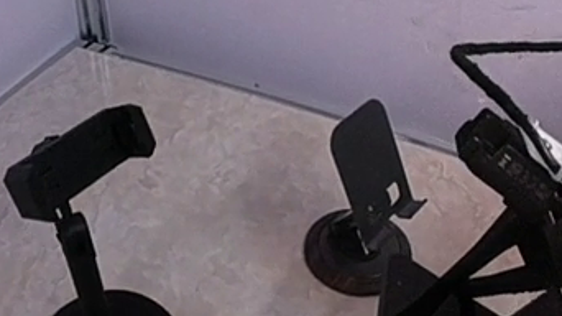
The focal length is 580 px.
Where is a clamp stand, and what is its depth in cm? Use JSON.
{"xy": [372, 175], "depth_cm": 41.9}
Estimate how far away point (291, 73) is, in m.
0.721
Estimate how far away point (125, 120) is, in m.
0.279
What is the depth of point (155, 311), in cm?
43.3
